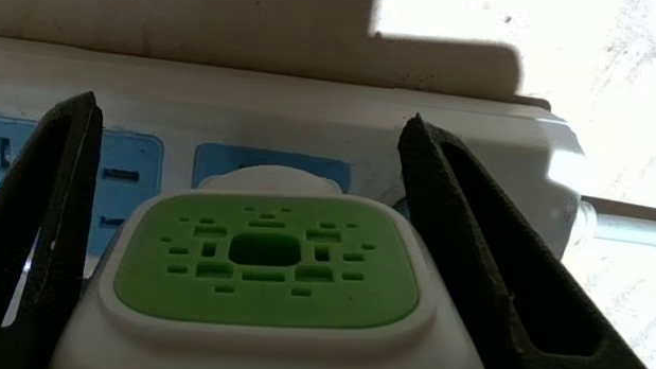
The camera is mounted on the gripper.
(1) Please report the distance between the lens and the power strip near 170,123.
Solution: Roughly 161 mm from the viewpoint.
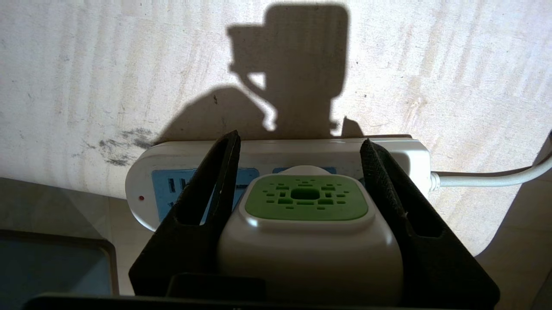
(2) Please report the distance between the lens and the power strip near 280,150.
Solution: Roughly 162 mm from the viewpoint.
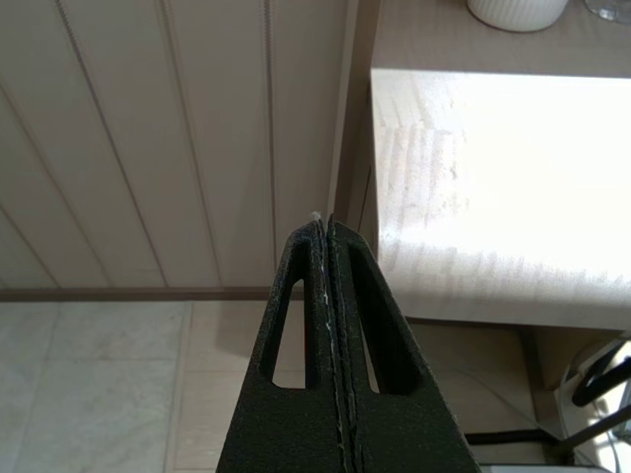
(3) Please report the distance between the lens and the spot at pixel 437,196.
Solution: Roughly 318 mm from the viewpoint.
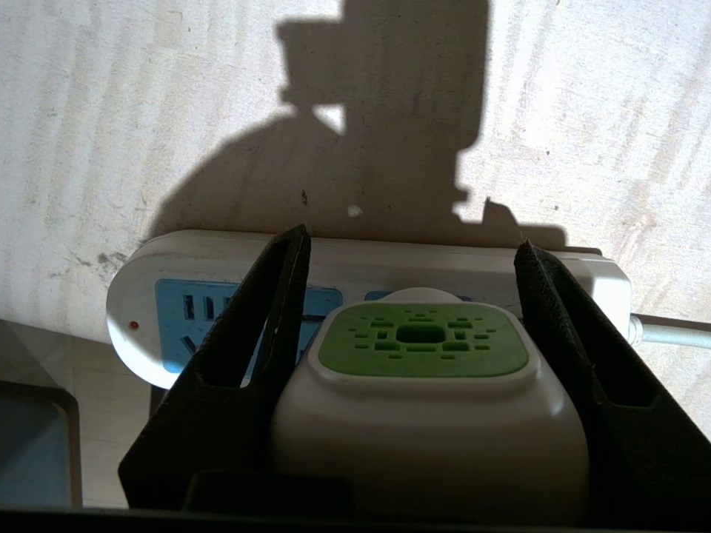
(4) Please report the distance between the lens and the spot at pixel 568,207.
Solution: Roughly 184 mm from the viewpoint.
